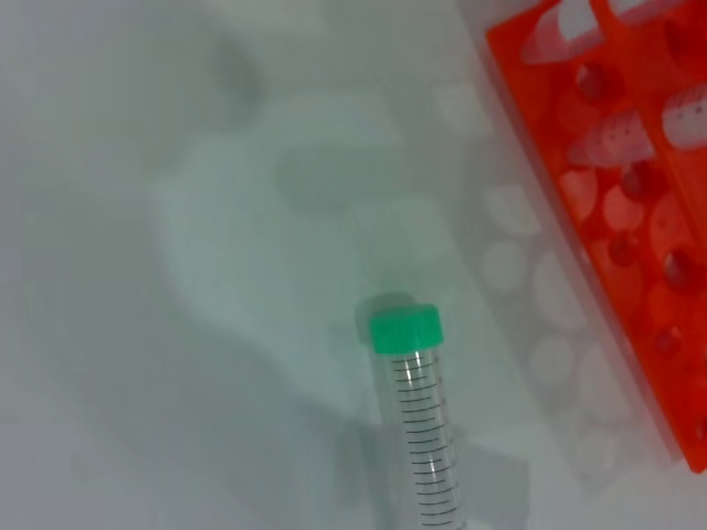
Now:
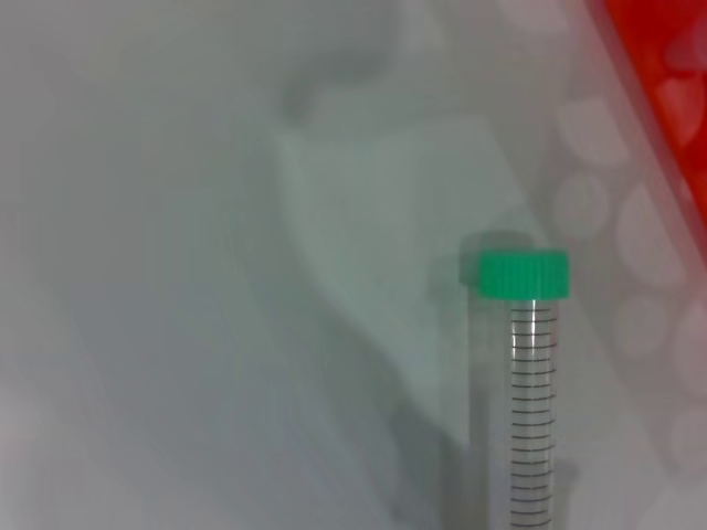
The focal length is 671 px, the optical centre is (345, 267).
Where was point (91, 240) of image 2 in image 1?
[120, 283]
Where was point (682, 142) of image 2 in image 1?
[580, 219]
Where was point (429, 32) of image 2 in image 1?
[389, 130]
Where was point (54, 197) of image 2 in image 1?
[93, 248]
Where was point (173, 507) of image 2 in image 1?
[175, 508]
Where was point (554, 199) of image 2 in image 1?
[484, 260]
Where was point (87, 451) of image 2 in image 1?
[107, 459]
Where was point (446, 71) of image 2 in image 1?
[402, 159]
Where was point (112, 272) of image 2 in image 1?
[135, 310]
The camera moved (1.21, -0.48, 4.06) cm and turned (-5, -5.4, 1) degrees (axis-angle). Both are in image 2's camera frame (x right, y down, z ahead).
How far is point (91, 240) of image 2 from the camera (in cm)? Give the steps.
Match in image 1: (120, 283)
Lens distortion: small
Without the rotation = (120, 283) rotated by (5, 5.4, -1) degrees = (188, 228)
Parallax in x = 188 - 91 = 97 px
Pixels from centre = 188 - 345 = -157 px
Depth = (focal length * move right - pixels from centre * move ahead) / parallax = (671 * 1.21 - (-157) * 4.06) / 97 = (811.91 - (-637.42)) / 97 = 1449.33 / 97 = 14.9 cm
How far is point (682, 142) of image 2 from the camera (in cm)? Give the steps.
Match in image 1: (580, 219)
Lens distortion: small
Without the rotation = (580, 219) rotated by (5, 5.4, -1) degrees = (655, 152)
Parallax in x = 655 - 682 = -27 px
Pixels from centre = 655 - 345 = 310 px
Depth = (focal length * move right - pixels from centre * move ahead) / parallax = (671 * 1.21 - 310 * 4.06) / (-27) = (811.91 - 1258.6) / (-27) = -446.69 / (-27) = 16.5 cm
